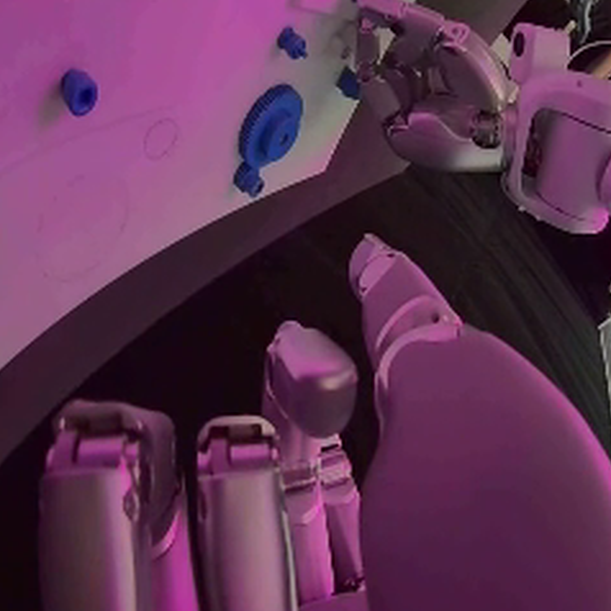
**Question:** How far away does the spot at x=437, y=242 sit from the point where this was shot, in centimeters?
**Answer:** Approx. 125.0cm

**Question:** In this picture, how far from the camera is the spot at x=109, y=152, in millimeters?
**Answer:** Approx. 178mm

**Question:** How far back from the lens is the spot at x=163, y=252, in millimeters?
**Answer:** Approx. 296mm

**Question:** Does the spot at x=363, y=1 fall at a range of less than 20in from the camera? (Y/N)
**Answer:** Y

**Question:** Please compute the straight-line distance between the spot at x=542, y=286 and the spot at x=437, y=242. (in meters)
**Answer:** Approx. 0.972m

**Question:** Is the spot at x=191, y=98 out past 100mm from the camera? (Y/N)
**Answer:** Y

